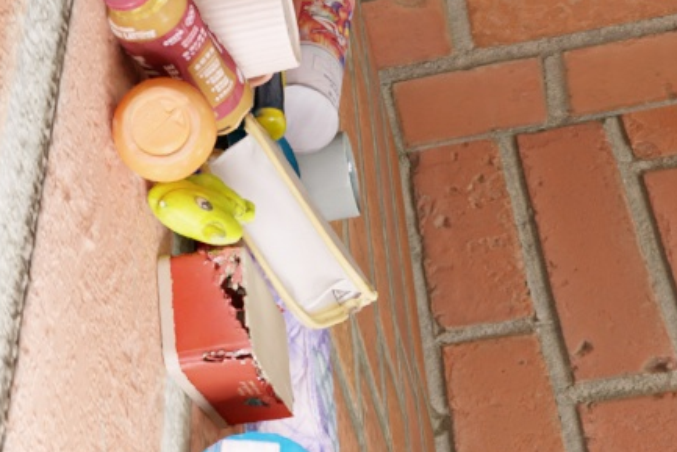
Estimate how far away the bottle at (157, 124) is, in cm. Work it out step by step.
Edge pixels: (110, 130), (217, 130)
Real size parallel to the image plane ≈ 7.2 cm
Size in pixels = 217 - 110 = 107 px
Focal length ≈ 1430 px
Depth = focal length × real size / size in pixels = 1430 × 7.2 / 107 = 96.2 cm
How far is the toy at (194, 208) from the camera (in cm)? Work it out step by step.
Edge pixels: (151, 187), (243, 237)
Real size parallel to the image plane ≈ 7.2 cm
Size in pixels = √((243 - 151)² + (237 - 187)²) = 105 px
Depth = focal length × real size / size in pixels = 1430 × 7.2 / 105 = 98.1 cm
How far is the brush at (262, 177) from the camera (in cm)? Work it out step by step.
Edge pixels: (247, 116), (311, 239)
Real size parallel to the image plane ≈ 11.9 cm
Size in pixels = √((311 - 247)² + (239 - 116)²) = 139 px
Depth = focal length × real size / size in pixels = 1430 × 11.9 / 139 = 122.4 cm
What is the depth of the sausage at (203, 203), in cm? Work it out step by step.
Edge pixels: (201, 167), (207, 246)
Real size parallel to the image plane ≈ 6.1 cm
Size in pixels = √((207 - 201)² + (246 - 167)²) = 79 px
Depth = focal length × real size / size in pixels = 1430 × 6.1 / 79 = 110.4 cm
